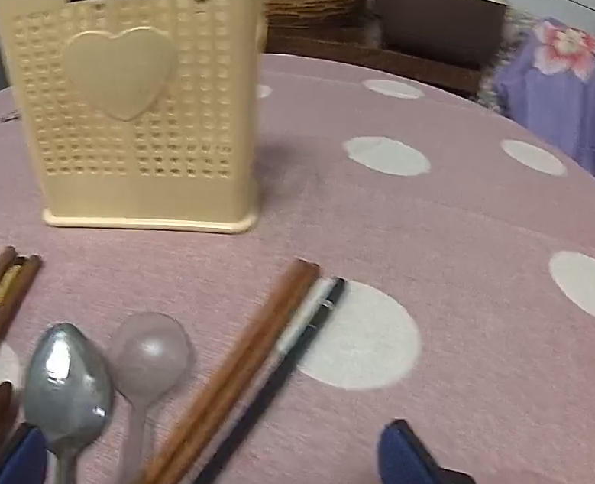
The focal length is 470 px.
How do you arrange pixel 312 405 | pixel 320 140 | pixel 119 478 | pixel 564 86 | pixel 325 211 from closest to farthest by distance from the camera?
pixel 119 478 < pixel 312 405 < pixel 325 211 < pixel 320 140 < pixel 564 86

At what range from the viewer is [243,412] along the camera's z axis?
17.3cm

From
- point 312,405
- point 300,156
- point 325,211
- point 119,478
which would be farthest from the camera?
point 300,156

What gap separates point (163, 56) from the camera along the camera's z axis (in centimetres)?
20.5

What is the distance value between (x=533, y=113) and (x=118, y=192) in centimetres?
66.5

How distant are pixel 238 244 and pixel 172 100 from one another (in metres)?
0.088

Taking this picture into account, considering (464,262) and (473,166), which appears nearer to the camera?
(464,262)

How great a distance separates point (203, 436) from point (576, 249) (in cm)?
28.7

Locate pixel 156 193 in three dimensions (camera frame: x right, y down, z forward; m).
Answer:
(-0.078, -0.028, 0.255)

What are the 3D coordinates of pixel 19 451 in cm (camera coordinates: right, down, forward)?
(-5.8, 4.4, 8.0)

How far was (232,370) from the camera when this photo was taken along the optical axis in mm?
185

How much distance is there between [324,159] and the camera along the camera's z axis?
36.0 cm

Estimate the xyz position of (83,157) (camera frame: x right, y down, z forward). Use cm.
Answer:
(-11.7, -5.0, 24.1)

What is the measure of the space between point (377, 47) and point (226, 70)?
23.91 inches

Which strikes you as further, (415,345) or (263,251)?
(263,251)

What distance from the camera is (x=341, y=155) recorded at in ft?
1.202

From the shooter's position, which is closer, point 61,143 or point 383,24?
point 61,143

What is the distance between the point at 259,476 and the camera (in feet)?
0.500

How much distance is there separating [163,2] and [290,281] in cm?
14.8

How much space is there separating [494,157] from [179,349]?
0.345m

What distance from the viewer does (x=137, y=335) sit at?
0.189m

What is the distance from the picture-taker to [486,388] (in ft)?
0.642

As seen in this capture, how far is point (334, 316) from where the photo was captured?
223 mm
